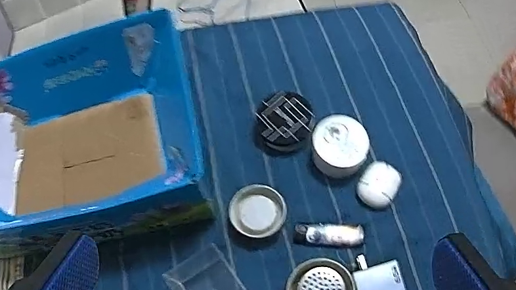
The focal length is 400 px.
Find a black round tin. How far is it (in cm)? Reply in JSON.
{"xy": [284, 121], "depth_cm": 49.3}
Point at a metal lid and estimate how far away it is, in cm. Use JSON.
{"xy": [257, 210], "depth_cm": 44.5}
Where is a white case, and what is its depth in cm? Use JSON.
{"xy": [379, 184], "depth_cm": 44.9}
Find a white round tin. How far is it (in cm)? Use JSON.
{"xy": [338, 143], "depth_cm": 46.2}
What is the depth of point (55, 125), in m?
0.541
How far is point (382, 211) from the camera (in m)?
0.450
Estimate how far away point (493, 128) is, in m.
0.805
